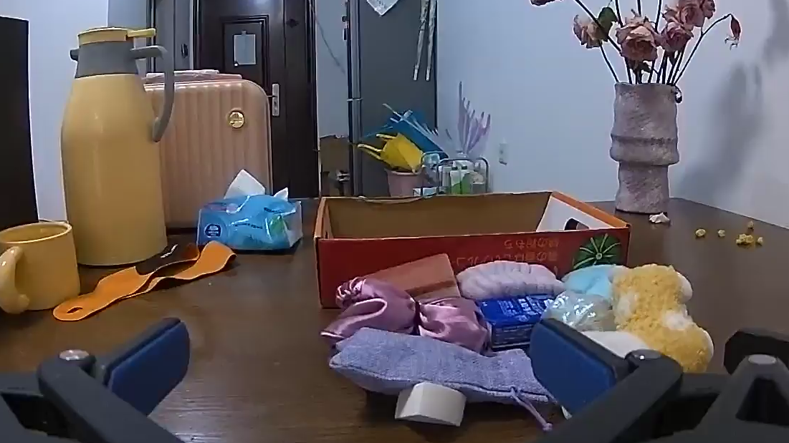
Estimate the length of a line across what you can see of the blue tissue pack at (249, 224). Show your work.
Real size ≈ 7.8 cm
Endpoints: (249, 195), (249, 250)
Apparent size = 250 - 195 = 55 px
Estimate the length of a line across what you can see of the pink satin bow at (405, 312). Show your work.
Real size ≈ 10.7 cm
Endpoints: (342, 308), (483, 319)
Apparent size = sqrt((483 - 342)^2 + (319 - 308)^2) = 141 px
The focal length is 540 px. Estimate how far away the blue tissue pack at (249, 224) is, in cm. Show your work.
Distance = focal length * real size / apparent size = 540 * 7.8 / 55 = 76.6 cm
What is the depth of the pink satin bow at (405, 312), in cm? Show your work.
Distance = focal length * real size / apparent size = 540 * 10.7 / 141 = 41.0 cm
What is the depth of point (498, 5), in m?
2.229
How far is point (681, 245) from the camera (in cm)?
67.6
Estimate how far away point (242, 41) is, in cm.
495.9
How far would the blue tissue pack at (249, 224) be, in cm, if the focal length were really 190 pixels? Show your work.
Distance = focal length * real size / apparent size = 190 * 7.8 / 55 = 26.9 cm
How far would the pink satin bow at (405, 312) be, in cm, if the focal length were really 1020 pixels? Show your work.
Distance = focal length * real size / apparent size = 1020 * 10.7 / 141 = 77.4 cm
